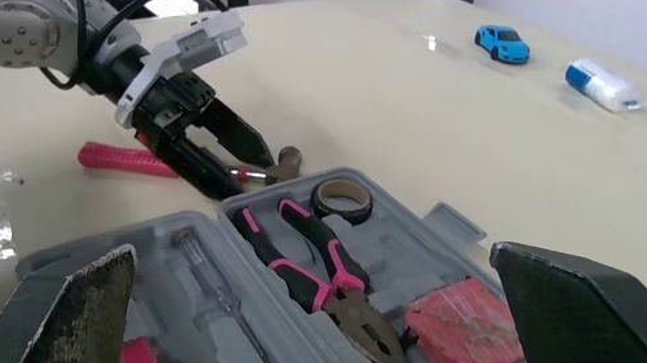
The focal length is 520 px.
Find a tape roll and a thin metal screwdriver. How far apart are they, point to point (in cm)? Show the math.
Tape roll: pixel (336, 188), depth: about 36.9 cm
Thin metal screwdriver: pixel (212, 282), depth: about 30.3 cm
Difference across the image: about 10.1 cm
Depth difference = 36.9 - 30.3 = 6.6 cm
Total distance = sqrt(difference across the image^2 + depth difference^2) = sqrt(10.1^2 + 6.6^2) = 12.1 cm
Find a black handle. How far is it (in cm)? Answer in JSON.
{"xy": [348, 275], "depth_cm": 29.8}
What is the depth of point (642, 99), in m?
0.501
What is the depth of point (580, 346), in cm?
7.4
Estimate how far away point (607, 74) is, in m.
0.517
